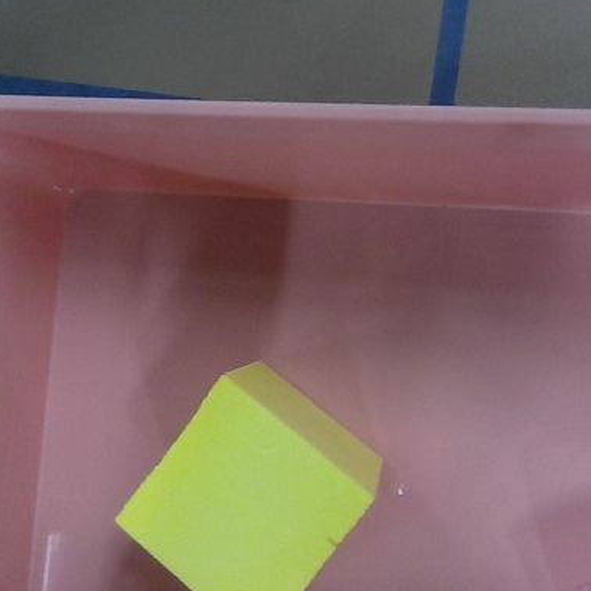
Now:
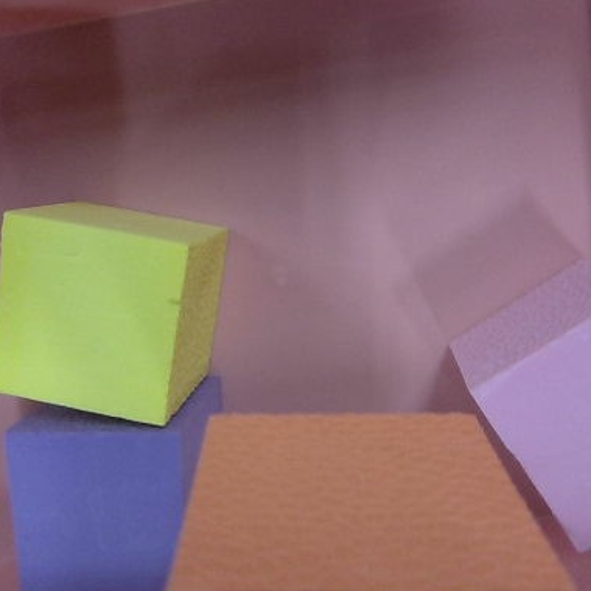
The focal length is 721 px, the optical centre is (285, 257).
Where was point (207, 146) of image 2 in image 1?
[354, 340]
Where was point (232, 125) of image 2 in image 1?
[383, 325]
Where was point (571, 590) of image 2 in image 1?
out of view
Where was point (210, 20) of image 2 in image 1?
[384, 225]
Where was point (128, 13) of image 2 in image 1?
[309, 200]
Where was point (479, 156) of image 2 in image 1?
out of view
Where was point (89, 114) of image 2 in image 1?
[248, 282]
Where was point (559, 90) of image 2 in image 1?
out of view
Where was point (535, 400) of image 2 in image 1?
out of view
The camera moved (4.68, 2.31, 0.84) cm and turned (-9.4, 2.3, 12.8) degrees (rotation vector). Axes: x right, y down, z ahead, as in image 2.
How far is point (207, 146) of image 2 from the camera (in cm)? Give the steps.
Same point in image 1: (354, 340)
Lens distortion: small
Corrected for the turn = (354, 340) rotated by (9.4, -2.3, -12.8) degrees = (328, 208)
Parallax in x = 328 - 207 = 121 px
Pixels from centre = 328 - 285 = 43 px
Depth = (focal length × move right - pixels from centre × move ahead) / parallax = (721 × 4.68 - 43 × 0.84) / 121 = (3374.28 - 36.12) / 121 = 3338.16 / 121 = 27.6 cm
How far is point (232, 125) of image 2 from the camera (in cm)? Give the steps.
Same point in image 1: (383, 325)
Lens distortion: small
Corrected for the turn = (383, 325) rotated by (9.4, -2.3, -12.8) degrees = (353, 187)
Parallax in x = 353 - 232 = 121 px
Pixels from centre = 353 - 285 = 68 px
Depth = (focal length × move right - pixels from centre × move ahead) / parallax = (721 × 4.68 - 68 × 0.84) / 121 = (3374.28 - 57.12) / 121 = 3317.16 / 121 = 27.4 cm
